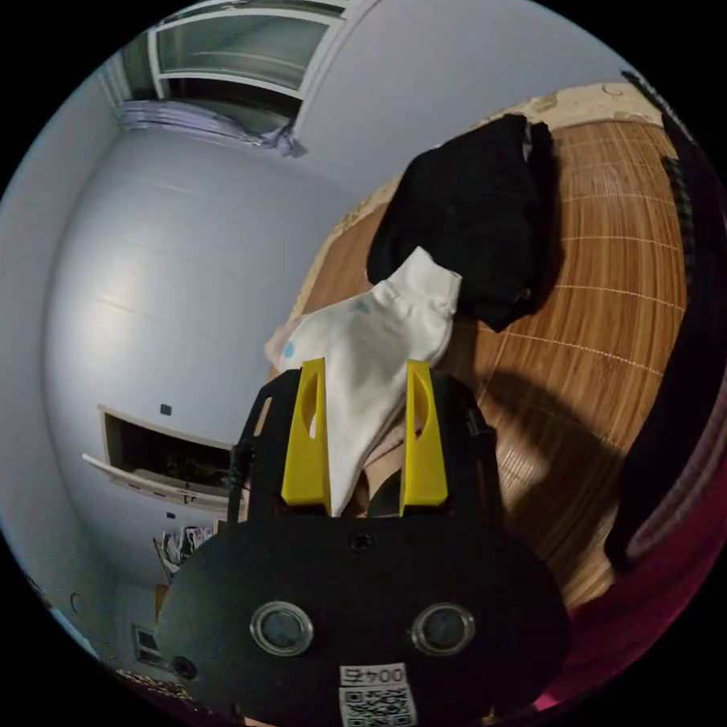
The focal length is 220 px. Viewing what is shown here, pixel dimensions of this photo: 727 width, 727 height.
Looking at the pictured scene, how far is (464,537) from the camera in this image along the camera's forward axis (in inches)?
1.68

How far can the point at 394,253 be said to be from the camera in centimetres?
30.1

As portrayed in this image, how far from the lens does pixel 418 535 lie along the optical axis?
1.75 inches

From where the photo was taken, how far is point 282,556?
0.040 meters

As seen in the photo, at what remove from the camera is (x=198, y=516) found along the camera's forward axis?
1.959 m

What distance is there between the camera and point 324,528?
0.152 ft

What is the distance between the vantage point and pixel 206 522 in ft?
6.574

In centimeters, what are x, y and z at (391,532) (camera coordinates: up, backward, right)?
(-4.2, -4.5, 0.7)

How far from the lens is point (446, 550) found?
0.041 metres

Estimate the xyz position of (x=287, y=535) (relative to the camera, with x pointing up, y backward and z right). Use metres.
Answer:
(-0.043, -0.044, -0.019)

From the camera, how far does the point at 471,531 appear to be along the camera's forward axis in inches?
1.72
